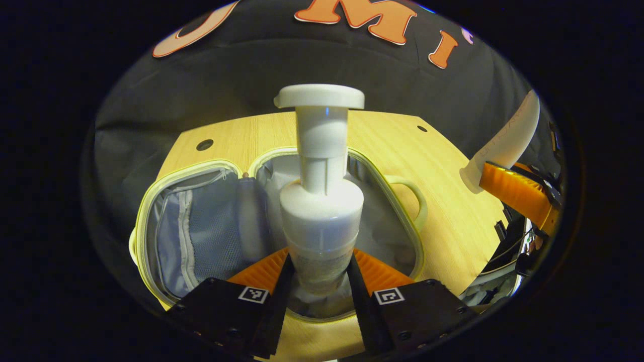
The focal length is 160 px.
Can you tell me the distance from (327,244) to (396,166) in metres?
0.362

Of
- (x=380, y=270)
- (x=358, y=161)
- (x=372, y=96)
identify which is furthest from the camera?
(x=372, y=96)

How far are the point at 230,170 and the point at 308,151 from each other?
9.29 inches

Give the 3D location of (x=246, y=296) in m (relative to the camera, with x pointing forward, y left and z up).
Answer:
(0.058, 0.040, -0.068)

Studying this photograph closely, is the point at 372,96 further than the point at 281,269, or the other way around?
the point at 372,96

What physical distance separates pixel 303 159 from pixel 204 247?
0.742ft

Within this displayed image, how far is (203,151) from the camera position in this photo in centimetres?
37.2

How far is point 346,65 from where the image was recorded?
37.9cm

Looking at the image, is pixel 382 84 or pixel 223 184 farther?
pixel 382 84

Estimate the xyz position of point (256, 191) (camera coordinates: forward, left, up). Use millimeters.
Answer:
(213, 92, -12)

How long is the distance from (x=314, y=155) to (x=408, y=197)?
0.302 m

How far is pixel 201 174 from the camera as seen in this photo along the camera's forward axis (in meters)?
0.242

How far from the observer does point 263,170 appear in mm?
265

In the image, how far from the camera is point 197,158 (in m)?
0.351

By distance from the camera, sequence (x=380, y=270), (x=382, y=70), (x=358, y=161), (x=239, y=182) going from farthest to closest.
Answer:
(x=382, y=70) → (x=358, y=161) → (x=239, y=182) → (x=380, y=270)

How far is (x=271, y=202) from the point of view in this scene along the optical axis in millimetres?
256

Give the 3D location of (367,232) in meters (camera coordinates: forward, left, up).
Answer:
(0.233, -0.070, -0.087)

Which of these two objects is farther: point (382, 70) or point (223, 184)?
point (382, 70)

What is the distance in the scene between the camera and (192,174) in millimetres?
234

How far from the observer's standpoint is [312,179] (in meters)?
0.081

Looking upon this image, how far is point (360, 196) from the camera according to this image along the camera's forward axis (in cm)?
8.9

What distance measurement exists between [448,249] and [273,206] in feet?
1.181

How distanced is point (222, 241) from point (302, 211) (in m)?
0.182
